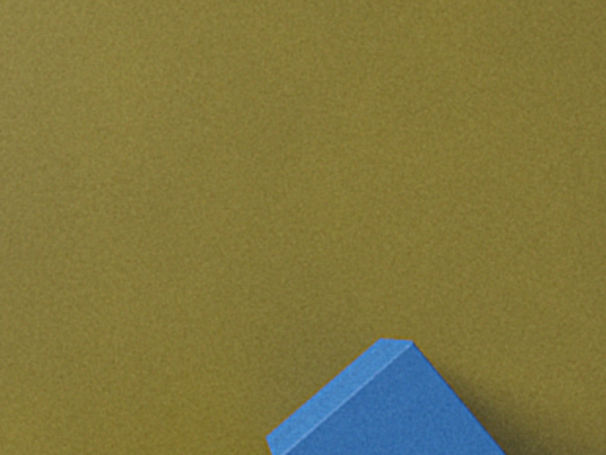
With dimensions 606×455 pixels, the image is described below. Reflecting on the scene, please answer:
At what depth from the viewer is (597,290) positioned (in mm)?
185

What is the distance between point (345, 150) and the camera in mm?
184

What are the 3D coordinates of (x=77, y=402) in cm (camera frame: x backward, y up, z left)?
(-17.4, -3.4, 4.4)

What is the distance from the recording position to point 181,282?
0.584 feet

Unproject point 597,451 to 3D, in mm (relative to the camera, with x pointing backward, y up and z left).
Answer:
(-181, -47, -63)

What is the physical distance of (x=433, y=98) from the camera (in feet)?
0.61

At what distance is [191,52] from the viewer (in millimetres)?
183

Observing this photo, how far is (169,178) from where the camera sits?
18.0 centimetres

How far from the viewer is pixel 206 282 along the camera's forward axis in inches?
7.02

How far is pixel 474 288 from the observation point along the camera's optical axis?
18.3 cm
